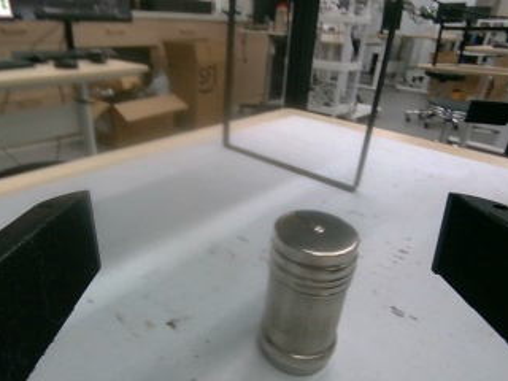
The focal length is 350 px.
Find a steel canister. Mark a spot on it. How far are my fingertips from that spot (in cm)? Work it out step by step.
Where the fingertips would meet: pixel (260, 213), depth: about 11.4 cm
Steel canister: pixel (315, 240), depth: about 15.6 cm
Ahead = object depth - fingertip depth = 15.6 - 11.4 = 4.2 cm
Right of the fingertips: about 2.8 cm
Down from the fingertips: about 1.5 cm
Straight-line distance = sqrt(ahead^2 + right^2 + down^2) = sqrt(4.2^2 + 2.8^2 + 1.5^2) = 5.3 cm
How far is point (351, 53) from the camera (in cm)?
279.9
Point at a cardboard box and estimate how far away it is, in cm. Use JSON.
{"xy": [196, 56], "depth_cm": 244.0}
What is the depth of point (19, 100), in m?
2.139
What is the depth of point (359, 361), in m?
0.191
